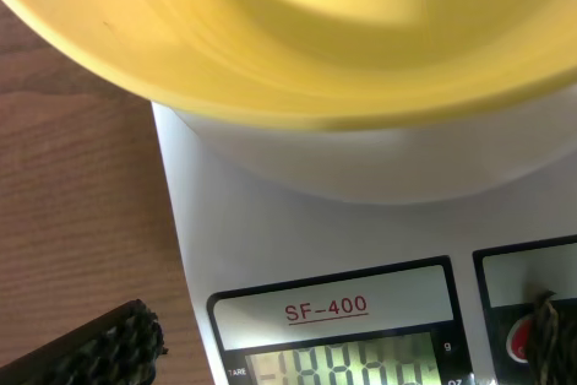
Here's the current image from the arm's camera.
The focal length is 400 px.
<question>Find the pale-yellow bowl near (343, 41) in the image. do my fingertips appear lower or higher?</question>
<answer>Lower</answer>
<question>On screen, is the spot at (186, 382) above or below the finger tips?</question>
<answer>Below</answer>
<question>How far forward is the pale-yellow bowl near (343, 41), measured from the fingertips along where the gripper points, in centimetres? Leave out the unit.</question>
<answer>2.0</answer>
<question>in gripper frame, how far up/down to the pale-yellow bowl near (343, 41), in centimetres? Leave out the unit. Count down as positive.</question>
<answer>-6.3</answer>
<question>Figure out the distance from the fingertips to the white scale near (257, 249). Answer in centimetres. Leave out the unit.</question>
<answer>3.1</answer>
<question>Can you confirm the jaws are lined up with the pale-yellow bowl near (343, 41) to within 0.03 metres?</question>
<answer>No</answer>
